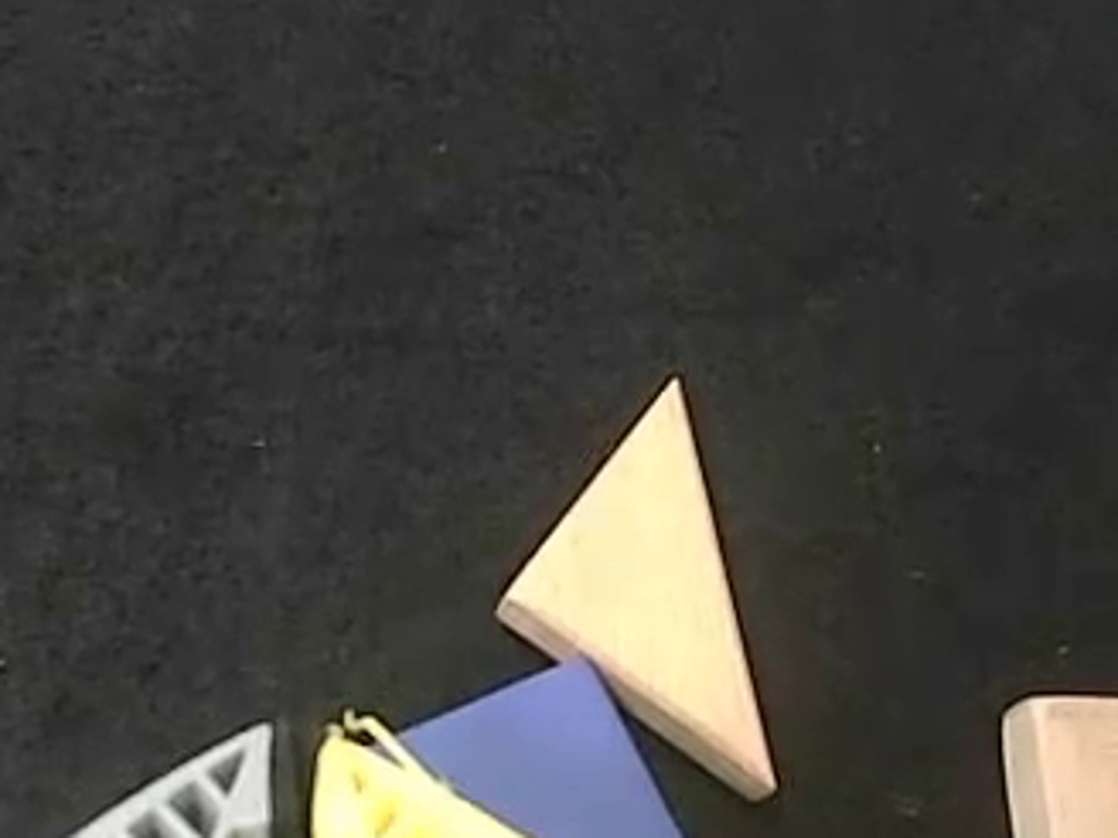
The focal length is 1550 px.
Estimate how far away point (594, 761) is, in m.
0.160
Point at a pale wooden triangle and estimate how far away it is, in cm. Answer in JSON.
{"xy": [652, 591], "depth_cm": 17.0}
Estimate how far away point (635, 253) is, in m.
0.195
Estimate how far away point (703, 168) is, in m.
0.201
